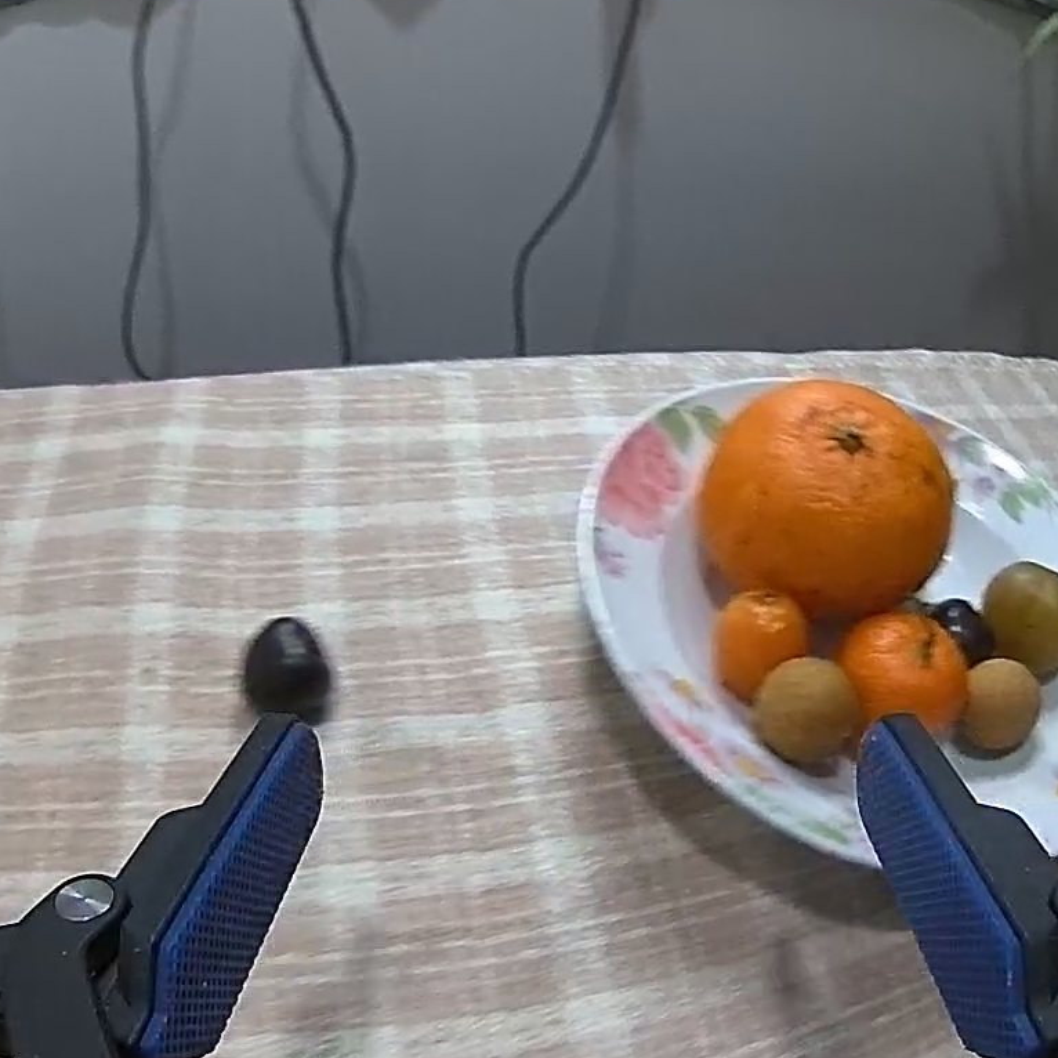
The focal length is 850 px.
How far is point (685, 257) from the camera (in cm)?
52.3
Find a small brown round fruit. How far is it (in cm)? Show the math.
Position in the image: (810, 706)
Edge pixels: (773, 751), (838, 669)
Apparent span = sqrt((838 - 773)^2 + (751 - 669)^2) = 105 px
Real span ≈ 2.4 cm
Depth = focal length * real span / apparent span = 850 * 2.4 / 105 = 19.4 cm
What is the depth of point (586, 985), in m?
0.161
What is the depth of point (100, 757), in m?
0.176
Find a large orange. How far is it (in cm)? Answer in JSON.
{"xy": [825, 495], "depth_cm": 20.6}
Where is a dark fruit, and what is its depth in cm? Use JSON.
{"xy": [287, 669], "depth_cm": 18.9}
